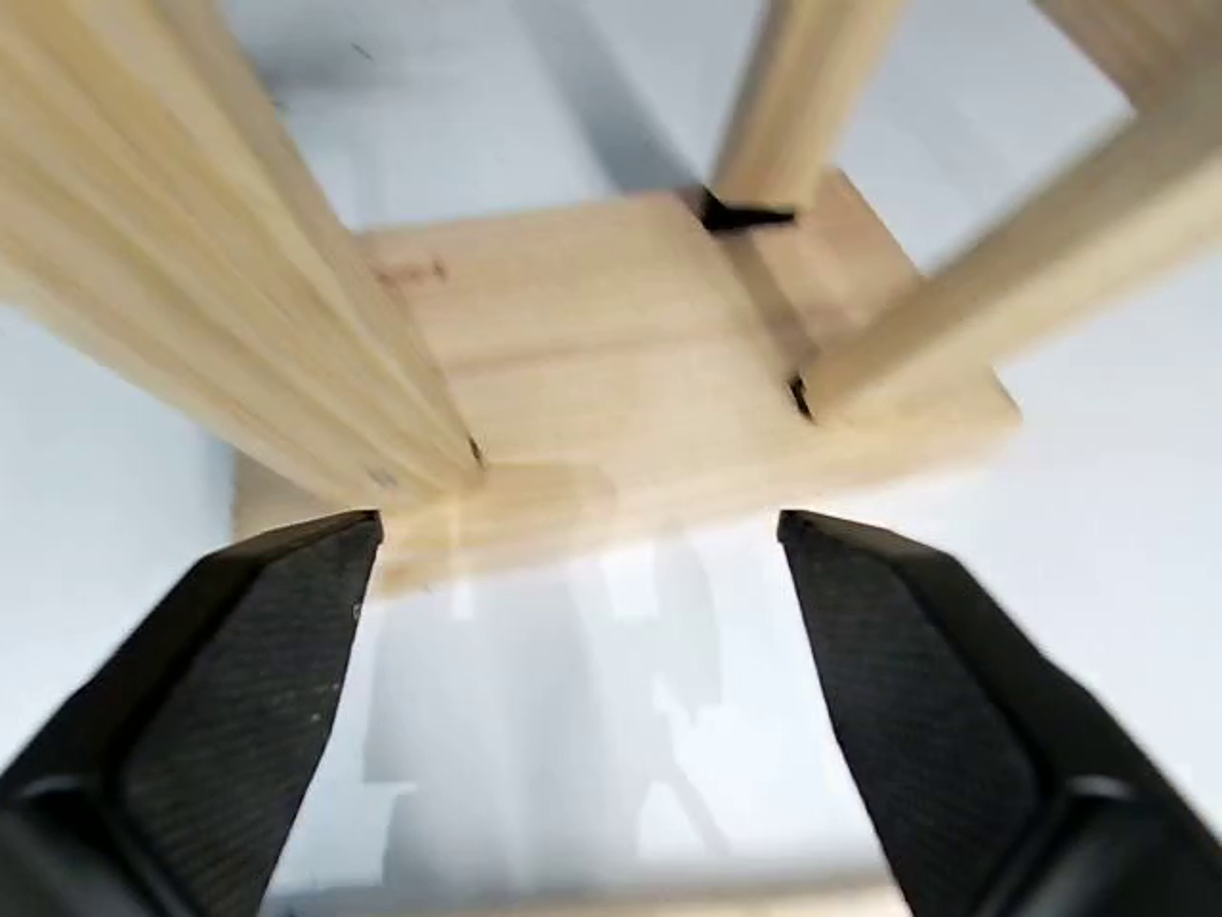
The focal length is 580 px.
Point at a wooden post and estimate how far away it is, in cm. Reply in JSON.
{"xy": [1131, 211], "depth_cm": 9.4}
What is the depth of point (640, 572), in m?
0.17
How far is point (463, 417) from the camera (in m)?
0.17
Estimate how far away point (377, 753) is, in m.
0.15
